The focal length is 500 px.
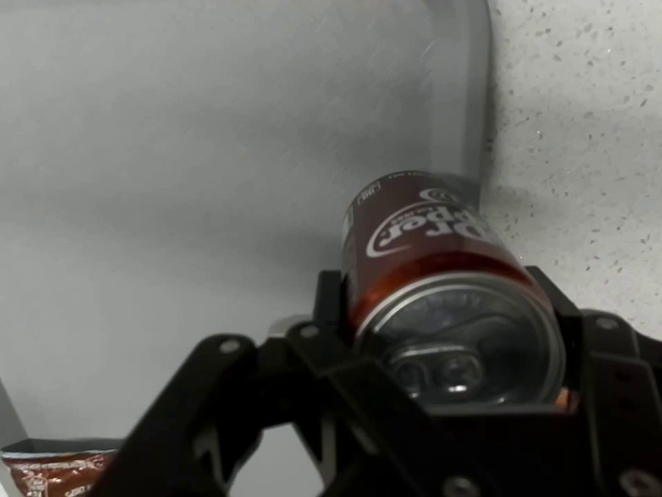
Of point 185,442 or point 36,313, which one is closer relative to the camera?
point 185,442

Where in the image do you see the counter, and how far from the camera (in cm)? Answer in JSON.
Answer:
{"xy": [635, 172], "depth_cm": 24.2}

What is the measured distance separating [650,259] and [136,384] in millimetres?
304

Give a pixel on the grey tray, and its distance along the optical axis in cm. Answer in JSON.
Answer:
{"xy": [132, 172], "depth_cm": 25.0}

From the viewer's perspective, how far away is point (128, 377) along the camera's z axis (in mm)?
312

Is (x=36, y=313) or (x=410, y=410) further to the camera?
(x=36, y=313)

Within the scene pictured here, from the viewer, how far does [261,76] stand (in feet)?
0.742

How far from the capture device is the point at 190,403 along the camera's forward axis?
9.7cm

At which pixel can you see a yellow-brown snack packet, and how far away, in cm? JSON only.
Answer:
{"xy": [60, 475], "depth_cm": 32.1}

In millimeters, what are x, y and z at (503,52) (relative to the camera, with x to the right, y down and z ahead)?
(76, -86, 219)

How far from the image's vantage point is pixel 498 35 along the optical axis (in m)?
0.216

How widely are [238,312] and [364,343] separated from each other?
0.165 metres

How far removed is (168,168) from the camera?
0.248 metres

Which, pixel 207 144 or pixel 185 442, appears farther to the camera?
pixel 207 144

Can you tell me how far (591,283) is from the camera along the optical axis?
0.272 metres

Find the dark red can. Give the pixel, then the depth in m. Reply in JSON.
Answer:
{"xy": [435, 228], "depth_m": 0.146}

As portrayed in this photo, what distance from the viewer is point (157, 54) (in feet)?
0.733

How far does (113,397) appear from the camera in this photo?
0.320 meters

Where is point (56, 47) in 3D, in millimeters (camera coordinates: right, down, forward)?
(-122, -89, 224)

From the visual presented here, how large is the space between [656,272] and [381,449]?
253mm

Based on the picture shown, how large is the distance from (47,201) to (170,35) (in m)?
0.109
